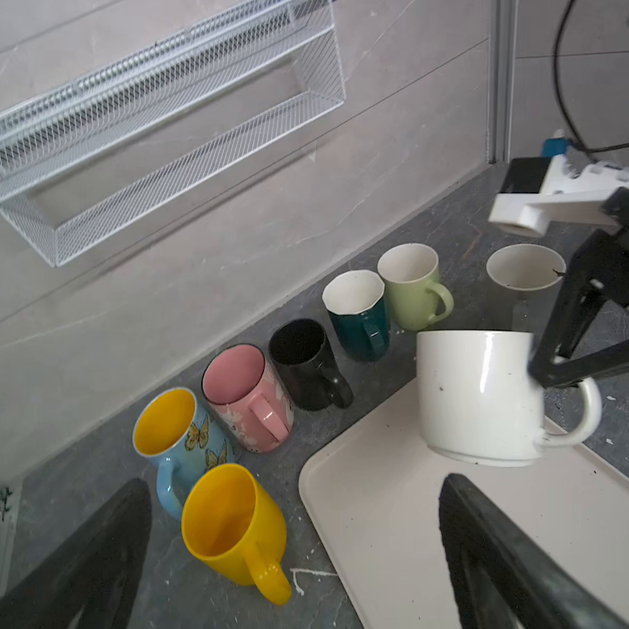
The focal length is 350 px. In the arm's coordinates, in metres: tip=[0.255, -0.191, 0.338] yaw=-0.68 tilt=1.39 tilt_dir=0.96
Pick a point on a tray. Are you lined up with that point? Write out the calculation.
Tray: at (391, 543)
Where the gripper would land if lowered straight down: below the picture
Gap right in the picture ≈ -0.001 m
Gap up in the picture ≈ 0.096 m
Picture right, in the arm's axes = (cos(yaw), sin(yaw)) = (cos(-0.68), sin(-0.68)) = (0.778, -0.629)
Picture up, in the arm's axes = (-sin(yaw), cos(yaw)) = (0.629, 0.778)
Move = gap right * picture right + gap up * picture up = -0.001 * (0.778, -0.629) + 0.096 * (0.629, 0.778) = (0.060, 0.075) m
New position = tip + move = (0.255, -0.191) + (0.060, 0.075) = (0.315, -0.116) m
Distance to move = sqrt(0.060^2 + 0.075^2) = 0.096 m
Lined up (within 0.02 m)? 0.096 >= 0.02, so no
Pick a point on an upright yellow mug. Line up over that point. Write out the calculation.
Upright yellow mug: at (228, 528)
Where the gripper would land if lowered straight down: below the picture
Gap right in the picture ≈ -0.179 m
Gap up in the picture ≈ 0.126 m
Picture right, in the arm's axes = (cos(yaw), sin(yaw)) = (cos(-0.68), sin(-0.68)) = (0.778, -0.629)
Picture up, in the arm's axes = (-sin(yaw), cos(yaw)) = (0.629, 0.778)
Move = gap right * picture right + gap up * picture up = -0.179 * (0.778, -0.629) + 0.126 * (0.629, 0.778) = (-0.060, 0.211) m
New position = tip + move = (0.255, -0.191) + (-0.060, 0.211) = (0.195, 0.020) m
Distance to move = sqrt((-0.060)^2 + 0.211^2) = 0.219 m
Lined up to begin with (within 0.02 m)? 0.219 >= 0.02, so no
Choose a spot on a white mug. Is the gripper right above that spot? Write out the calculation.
White mug: at (472, 397)
Where the gripper would land if lowered straight down: below the picture
Gap right in the picture ≈ 0.083 m
Gap up in the picture ≈ 0.099 m
Picture right, in the arm's axes = (cos(yaw), sin(yaw)) = (cos(-0.68), sin(-0.68)) = (0.778, -0.629)
Picture up, in the arm's axes = (-sin(yaw), cos(yaw)) = (0.629, 0.778)
Move = gap right * picture right + gap up * picture up = 0.083 * (0.778, -0.629) + 0.099 * (0.629, 0.778) = (0.127, 0.025) m
New position = tip + move = (0.255, -0.191) + (0.127, 0.025) = (0.382, -0.166) m
Distance to move = sqrt(0.127^2 + 0.025^2) = 0.129 m
Lined up (within 0.02 m)? 0.129 >= 0.02, so no
